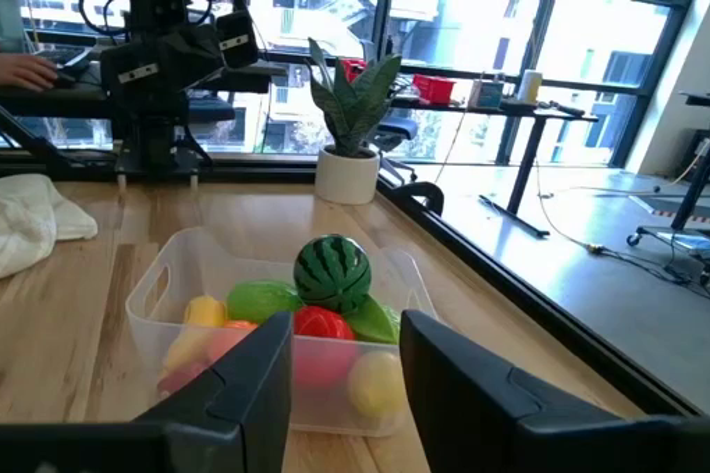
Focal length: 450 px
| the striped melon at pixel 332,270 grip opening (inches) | 2.3 |
